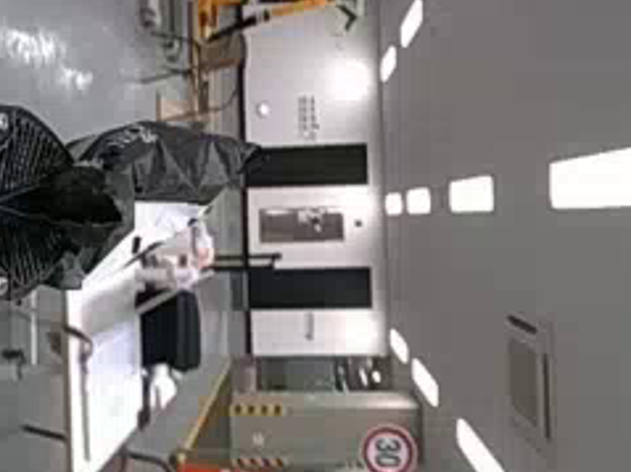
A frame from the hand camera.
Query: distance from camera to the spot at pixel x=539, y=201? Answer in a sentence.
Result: The spot at pixel x=539, y=201 sits 13.1 ft from the camera.
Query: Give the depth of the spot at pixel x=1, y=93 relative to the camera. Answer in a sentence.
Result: The spot at pixel x=1, y=93 lies at roughly 6.8 ft from the camera.
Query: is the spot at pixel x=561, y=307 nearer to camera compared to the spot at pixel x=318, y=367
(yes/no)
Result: yes
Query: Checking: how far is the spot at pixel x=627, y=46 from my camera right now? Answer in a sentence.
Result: The depth of the spot at pixel x=627, y=46 is 9.5 ft.
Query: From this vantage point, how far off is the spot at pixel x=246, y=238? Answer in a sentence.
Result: The camera's distance to the spot at pixel x=246, y=238 comes out to 32.7 ft.
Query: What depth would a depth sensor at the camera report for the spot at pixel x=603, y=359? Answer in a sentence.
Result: The spot at pixel x=603, y=359 has a depth from the camera of 10.7 ft.
